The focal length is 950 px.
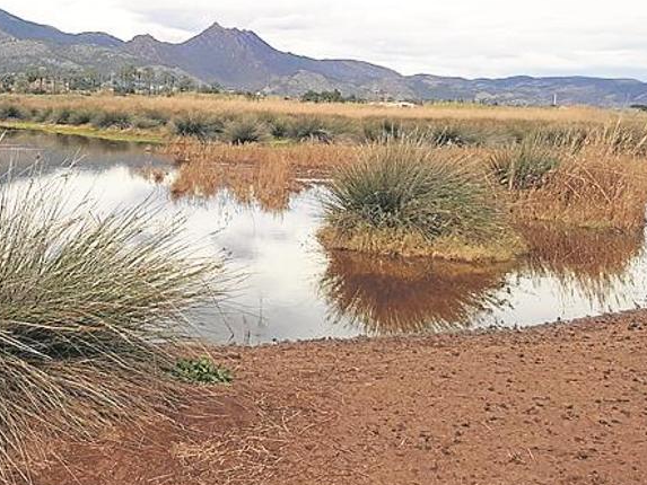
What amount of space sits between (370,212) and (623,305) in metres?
4.28

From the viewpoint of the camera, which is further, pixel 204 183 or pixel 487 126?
pixel 487 126

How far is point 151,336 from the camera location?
213 inches

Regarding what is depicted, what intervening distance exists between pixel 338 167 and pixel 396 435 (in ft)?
35.9

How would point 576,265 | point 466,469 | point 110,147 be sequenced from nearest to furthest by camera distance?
point 466,469 < point 576,265 < point 110,147

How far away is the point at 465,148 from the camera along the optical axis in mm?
19334

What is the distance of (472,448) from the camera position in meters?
4.82

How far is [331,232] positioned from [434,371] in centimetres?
818

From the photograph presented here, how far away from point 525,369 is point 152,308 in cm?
267

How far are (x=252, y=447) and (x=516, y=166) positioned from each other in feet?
45.2

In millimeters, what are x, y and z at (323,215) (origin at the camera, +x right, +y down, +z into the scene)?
(-2, -416, 14951)

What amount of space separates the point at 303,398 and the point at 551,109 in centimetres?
5091

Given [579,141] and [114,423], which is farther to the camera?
[579,141]

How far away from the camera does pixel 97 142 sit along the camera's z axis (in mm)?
34345

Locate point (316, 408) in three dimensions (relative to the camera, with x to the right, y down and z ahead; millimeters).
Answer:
(-39, 931, 5342)

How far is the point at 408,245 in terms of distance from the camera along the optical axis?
13.8 meters

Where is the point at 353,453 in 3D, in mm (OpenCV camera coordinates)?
(147, 1030, 4660)

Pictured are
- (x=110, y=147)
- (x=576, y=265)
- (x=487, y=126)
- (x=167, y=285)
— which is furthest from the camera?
(x=487, y=126)

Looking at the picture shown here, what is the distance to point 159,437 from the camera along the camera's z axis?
468 cm

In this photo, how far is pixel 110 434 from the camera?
460 centimetres

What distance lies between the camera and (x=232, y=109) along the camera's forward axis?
148 ft

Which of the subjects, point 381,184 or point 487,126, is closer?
point 381,184

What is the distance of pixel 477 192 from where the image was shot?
14467 millimetres
